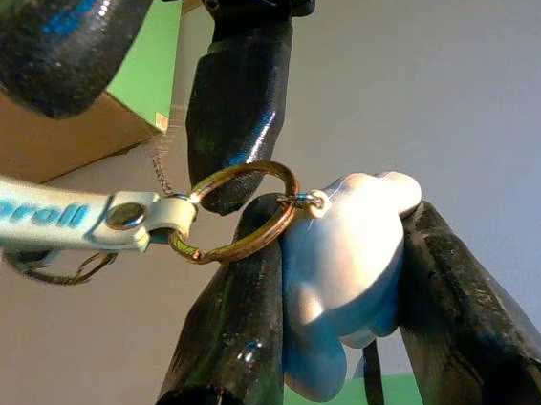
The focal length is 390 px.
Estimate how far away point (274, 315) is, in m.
0.06
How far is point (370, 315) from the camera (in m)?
0.07
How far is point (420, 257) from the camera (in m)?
0.07
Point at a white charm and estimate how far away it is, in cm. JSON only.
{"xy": [344, 269], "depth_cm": 7.2}
